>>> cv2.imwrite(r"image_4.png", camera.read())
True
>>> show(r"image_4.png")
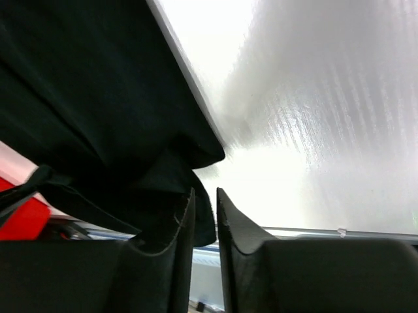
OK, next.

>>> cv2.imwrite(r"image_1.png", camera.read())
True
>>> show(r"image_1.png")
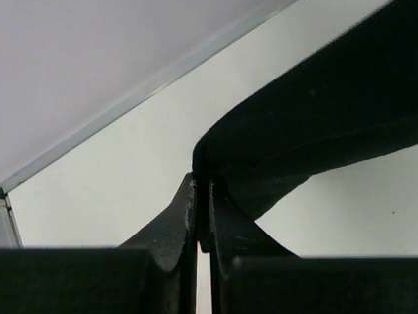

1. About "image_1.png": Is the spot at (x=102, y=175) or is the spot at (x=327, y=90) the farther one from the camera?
The spot at (x=102, y=175).
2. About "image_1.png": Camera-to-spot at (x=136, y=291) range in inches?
1.4 inches.
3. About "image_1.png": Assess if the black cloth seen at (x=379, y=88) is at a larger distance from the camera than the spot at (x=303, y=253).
Nope.
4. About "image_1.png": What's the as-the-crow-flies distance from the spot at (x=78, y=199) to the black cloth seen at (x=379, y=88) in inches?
22.7 inches.
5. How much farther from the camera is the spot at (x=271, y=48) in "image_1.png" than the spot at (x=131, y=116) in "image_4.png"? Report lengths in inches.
18.0 inches.
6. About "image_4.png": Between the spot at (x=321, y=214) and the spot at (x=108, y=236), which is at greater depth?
The spot at (x=108, y=236).
